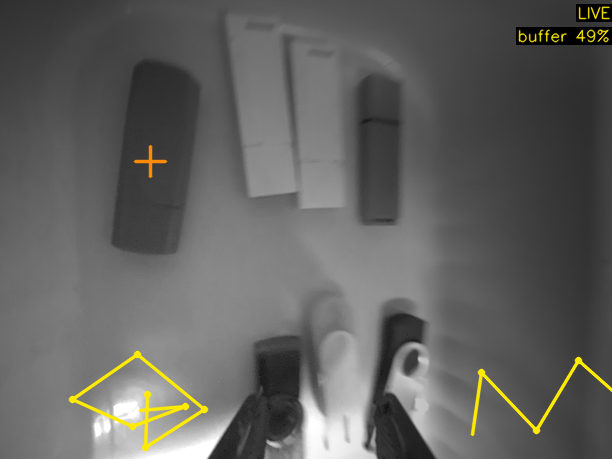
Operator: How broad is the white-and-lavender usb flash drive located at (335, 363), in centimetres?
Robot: About 1.7 cm.
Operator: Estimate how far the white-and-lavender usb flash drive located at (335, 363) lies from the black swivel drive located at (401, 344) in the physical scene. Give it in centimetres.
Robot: About 3.1 cm.
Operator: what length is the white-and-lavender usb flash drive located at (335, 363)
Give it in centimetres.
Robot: About 5.8 cm.
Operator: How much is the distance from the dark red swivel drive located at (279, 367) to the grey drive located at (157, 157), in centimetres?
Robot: About 7.7 cm.
